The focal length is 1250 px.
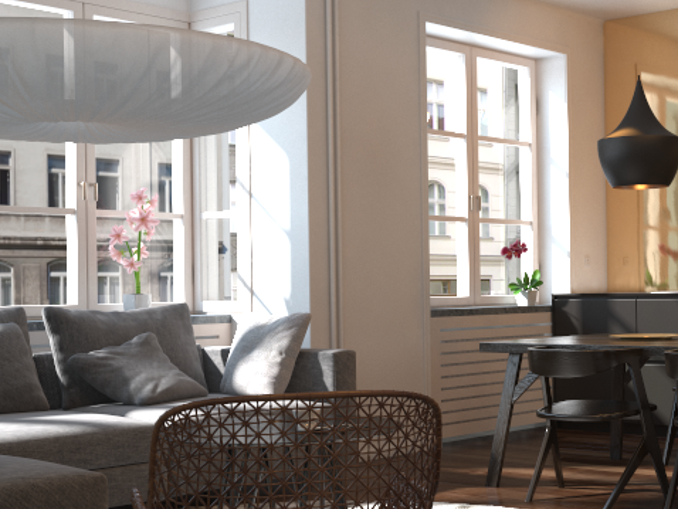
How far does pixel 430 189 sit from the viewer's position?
172ft

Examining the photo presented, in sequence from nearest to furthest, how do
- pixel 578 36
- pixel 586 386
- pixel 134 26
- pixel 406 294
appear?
pixel 134 26 → pixel 406 294 → pixel 586 386 → pixel 578 36

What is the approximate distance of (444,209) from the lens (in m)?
52.7

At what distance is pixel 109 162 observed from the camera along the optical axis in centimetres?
5511

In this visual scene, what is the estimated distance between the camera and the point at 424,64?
7.29 m

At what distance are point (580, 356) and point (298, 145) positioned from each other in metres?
2.18

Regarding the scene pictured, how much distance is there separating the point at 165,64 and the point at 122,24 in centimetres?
16

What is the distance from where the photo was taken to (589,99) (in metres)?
8.52

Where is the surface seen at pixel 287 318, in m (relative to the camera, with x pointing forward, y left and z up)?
(6.09, 0.24, -0.31)

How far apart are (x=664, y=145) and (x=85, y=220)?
305 centimetres

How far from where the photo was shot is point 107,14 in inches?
273

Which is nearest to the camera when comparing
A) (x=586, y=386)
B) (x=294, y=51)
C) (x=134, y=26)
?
(x=134, y=26)

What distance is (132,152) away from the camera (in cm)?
5542

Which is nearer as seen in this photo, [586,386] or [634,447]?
[634,447]

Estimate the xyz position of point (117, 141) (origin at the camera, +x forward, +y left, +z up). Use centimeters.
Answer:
(428, 73, 38)

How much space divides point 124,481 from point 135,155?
168ft

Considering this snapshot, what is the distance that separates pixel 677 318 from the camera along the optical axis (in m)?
7.44

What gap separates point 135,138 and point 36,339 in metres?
2.29

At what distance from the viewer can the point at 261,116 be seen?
13.4 feet

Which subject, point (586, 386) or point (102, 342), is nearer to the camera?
point (102, 342)

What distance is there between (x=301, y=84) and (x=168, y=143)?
52.6m

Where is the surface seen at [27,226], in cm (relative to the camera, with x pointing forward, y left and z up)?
(5401, 1284, 116)

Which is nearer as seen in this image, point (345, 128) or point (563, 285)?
point (345, 128)
